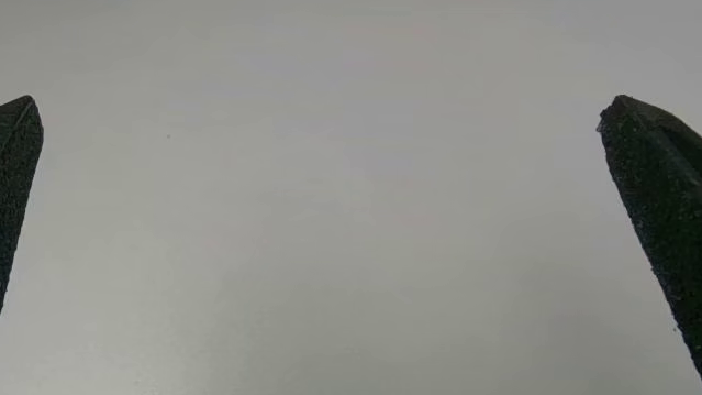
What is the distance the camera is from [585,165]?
1.001 ft

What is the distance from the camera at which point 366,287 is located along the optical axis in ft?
0.862

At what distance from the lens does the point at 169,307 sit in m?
0.257

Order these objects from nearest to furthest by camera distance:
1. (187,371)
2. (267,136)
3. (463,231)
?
(187,371) → (463,231) → (267,136)

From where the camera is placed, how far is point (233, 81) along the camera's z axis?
1.157 ft

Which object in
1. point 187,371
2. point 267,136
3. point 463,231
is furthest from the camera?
point 267,136

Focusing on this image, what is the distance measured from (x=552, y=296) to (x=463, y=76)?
0.427 feet

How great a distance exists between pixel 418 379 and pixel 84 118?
205 mm

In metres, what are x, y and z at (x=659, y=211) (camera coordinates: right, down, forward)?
(0.044, 0.002, 0.109)

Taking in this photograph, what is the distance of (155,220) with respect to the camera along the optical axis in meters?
0.287

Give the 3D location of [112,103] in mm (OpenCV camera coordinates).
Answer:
(-120, -47, 342)

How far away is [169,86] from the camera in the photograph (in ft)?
1.152

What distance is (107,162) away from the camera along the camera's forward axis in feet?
1.022

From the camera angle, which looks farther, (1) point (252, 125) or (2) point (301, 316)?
(1) point (252, 125)

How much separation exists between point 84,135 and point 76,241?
0.225ft

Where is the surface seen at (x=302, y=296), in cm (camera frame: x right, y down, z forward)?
(-1.8, 3.5, 26.0)

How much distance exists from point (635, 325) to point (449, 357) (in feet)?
0.207

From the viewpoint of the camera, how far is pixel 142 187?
11.86 inches

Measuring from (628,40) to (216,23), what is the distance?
8.54 inches

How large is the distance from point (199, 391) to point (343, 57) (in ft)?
0.632

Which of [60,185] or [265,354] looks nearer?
[265,354]

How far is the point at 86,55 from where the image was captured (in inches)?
14.71

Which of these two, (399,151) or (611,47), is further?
(611,47)
